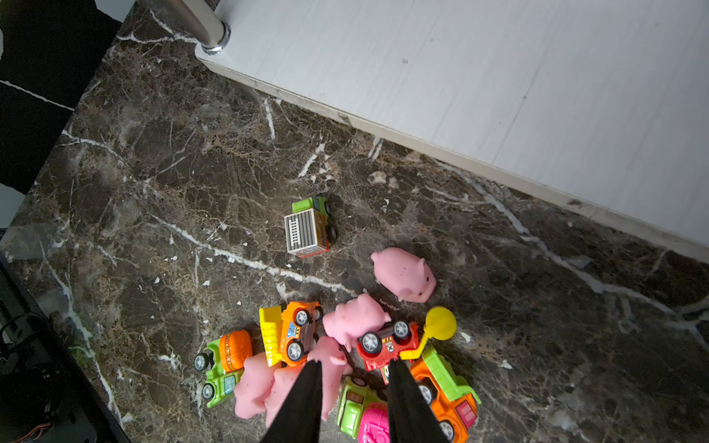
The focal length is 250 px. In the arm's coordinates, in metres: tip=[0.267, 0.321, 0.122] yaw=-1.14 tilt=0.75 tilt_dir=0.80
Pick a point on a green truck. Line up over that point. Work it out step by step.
Green truck: at (308, 228)
Spot straight below the gripper: (389, 334)
Error right in the picture ≈ -0.059 m
Error up in the picture ≈ 0.070 m
Picture right, in the arm's axes = (cos(yaw), sin(yaw)) = (cos(-1.14), sin(-1.14)) = (0.418, -0.909)
Picture up, in the arm's axes = (-sin(yaw), cos(yaw)) = (0.909, 0.418)
Move = error right × picture right + error up × picture up = -0.059 × (0.418, -0.909) + 0.070 × (0.909, 0.418) = (0.039, 0.083) m
Target = tip + move = (0.267, 0.321) + (0.039, 0.083) = (0.306, 0.404) m
Length of the move = √(0.039² + 0.083²) = 0.092 m
Lined up before the move (within 0.02 m)? 0.092 ≥ 0.02, so no
